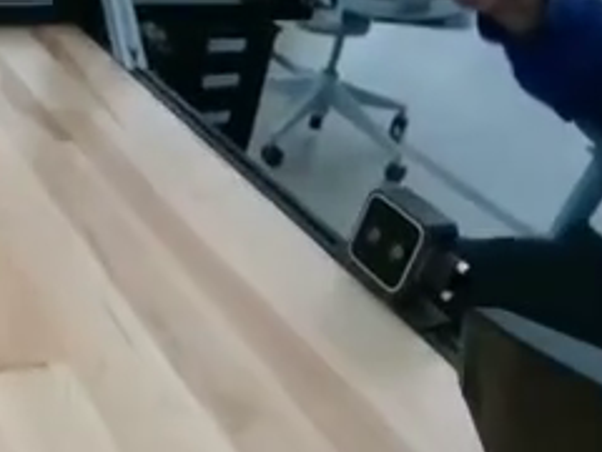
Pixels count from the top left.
Q1. Pixel (570, 174) vs pixel (482, 66): is the first one nearer the camera? Yes or no?
A1. yes

Q2. what's the real distance pixel (264, 380) to pixel (472, 342)
A2. My estimate is 11.3 in.

Q3. Out of pixel (166, 322) and pixel (472, 342), which is closer in?
A3. Pixel (472, 342).

Q4. What is the distance between the camera and pixel (16, 448)?
A4. 12.3 in from the camera.

